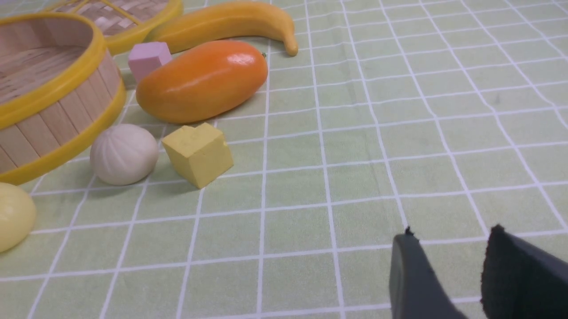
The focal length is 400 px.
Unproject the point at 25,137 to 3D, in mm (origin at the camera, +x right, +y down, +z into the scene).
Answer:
(-214, -24, 324)

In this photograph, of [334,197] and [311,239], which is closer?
[311,239]

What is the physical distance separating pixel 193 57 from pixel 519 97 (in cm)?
28.4

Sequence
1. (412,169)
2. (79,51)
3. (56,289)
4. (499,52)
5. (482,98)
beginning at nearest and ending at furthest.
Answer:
(56,289) < (412,169) < (482,98) < (499,52) < (79,51)

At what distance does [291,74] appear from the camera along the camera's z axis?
41.8 cm

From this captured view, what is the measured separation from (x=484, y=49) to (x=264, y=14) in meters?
0.238

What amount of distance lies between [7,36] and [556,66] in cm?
57.3

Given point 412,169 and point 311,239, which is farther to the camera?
point 412,169

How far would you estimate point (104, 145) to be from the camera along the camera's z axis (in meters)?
0.304

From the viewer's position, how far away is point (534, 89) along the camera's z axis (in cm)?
35.2

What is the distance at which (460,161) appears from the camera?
299 mm

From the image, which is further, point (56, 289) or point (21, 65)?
point (21, 65)

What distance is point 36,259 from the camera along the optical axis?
28.0 centimetres

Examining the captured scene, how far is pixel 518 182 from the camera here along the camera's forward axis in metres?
0.279

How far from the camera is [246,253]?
26.3 cm

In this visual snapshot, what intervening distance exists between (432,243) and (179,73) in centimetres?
24.6

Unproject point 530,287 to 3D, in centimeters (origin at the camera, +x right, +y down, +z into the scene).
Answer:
(5.0, 2.6, 8.6)

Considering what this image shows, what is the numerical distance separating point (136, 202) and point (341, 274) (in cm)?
16.6

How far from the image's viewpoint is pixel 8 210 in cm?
27.7

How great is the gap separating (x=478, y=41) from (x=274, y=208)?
0.951ft

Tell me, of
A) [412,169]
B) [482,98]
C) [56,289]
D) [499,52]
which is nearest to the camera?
[56,289]

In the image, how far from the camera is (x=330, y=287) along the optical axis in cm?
23.9

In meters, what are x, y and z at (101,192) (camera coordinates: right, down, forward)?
(-0.152, 0.020, 0.321)
